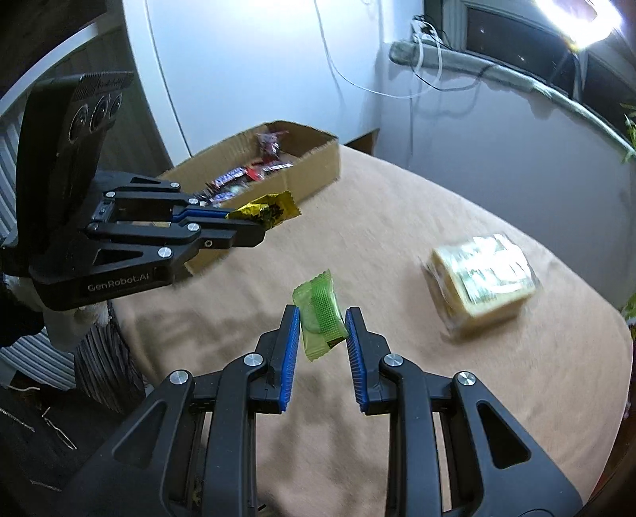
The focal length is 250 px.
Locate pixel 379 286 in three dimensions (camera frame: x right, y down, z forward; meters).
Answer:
(0.062, 0.036, 0.252)

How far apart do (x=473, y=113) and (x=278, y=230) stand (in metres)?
0.620

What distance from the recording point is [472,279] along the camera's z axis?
0.683 ft

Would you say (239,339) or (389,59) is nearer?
(239,339)

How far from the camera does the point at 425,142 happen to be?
2.250 ft

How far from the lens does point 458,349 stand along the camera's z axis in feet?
0.651

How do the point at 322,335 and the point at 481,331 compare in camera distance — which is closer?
the point at 322,335

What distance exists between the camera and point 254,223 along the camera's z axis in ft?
0.593

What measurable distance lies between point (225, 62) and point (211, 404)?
1.705 ft

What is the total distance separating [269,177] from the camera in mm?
285

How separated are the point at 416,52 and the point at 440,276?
25.95 inches

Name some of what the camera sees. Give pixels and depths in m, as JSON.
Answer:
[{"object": "green snack packet", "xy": [320, 318], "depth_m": 0.126}, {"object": "yellow snack packet", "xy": [266, 210], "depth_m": 0.185}, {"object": "cardboard box", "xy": [314, 167], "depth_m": 0.328}]

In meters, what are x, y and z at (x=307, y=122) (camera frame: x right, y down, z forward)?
(-0.032, -0.337, 0.575)

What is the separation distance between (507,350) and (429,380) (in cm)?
20.5

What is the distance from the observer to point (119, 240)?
0.112 m

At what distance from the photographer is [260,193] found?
29.0 cm

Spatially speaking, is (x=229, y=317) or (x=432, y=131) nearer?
(x=229, y=317)

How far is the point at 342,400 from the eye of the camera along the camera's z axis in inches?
7.23
